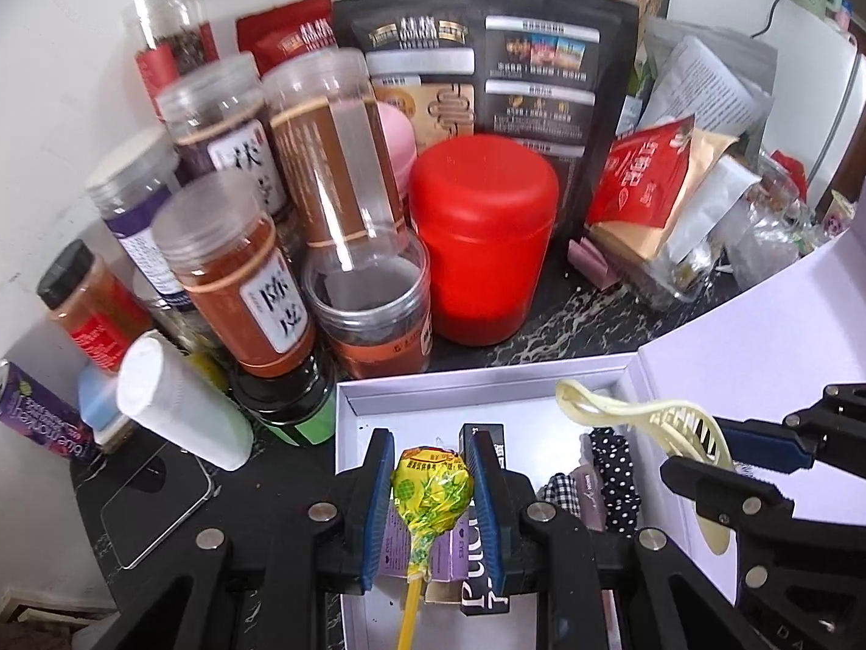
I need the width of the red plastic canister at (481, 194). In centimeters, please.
About 8.4cm, judging by the image.
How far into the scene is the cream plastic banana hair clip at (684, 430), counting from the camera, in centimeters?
11.5cm from the camera.
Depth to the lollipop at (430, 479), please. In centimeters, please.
I'd say 10.2cm.
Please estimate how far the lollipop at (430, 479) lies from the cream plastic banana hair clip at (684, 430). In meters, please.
roughly 0.098m
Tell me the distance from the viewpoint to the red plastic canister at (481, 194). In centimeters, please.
That's 20.4cm.
